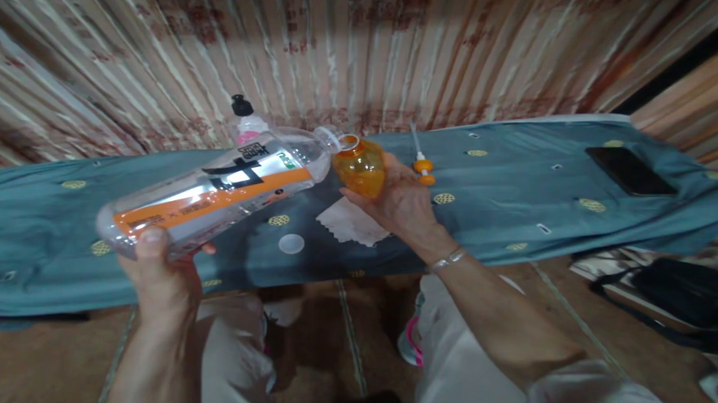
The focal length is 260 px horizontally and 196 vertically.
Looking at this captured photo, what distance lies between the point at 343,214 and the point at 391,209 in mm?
165

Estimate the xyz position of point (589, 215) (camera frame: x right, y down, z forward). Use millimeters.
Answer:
(393, 27, 517)

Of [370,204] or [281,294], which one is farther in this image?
[281,294]

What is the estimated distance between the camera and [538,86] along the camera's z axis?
1029 millimetres

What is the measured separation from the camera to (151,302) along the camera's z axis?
202 mm

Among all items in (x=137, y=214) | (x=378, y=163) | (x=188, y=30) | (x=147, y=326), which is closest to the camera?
(x=137, y=214)

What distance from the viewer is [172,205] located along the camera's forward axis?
18.9 cm

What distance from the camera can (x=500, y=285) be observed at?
0.304 metres

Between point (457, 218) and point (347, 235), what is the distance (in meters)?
0.193

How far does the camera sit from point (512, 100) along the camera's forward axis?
1.068m

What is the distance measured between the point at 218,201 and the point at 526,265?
39.12 inches

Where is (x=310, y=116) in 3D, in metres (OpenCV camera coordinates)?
(-0.208, -0.472, 1.031)

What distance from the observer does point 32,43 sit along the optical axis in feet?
1.832

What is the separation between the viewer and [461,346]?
1.130 ft

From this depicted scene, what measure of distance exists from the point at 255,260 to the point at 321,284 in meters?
0.453

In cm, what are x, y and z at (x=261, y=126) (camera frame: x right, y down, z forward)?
(-17.7, -18.0, 43.7)

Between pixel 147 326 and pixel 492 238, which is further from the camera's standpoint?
pixel 492 238

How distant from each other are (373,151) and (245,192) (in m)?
0.168

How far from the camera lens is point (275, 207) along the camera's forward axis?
474 millimetres

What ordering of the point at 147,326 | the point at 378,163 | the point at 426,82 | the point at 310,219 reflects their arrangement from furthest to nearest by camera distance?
the point at 426,82 → the point at 310,219 → the point at 378,163 → the point at 147,326

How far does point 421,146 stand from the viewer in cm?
59.6

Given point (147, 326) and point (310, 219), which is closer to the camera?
point (147, 326)

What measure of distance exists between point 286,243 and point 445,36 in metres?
0.914
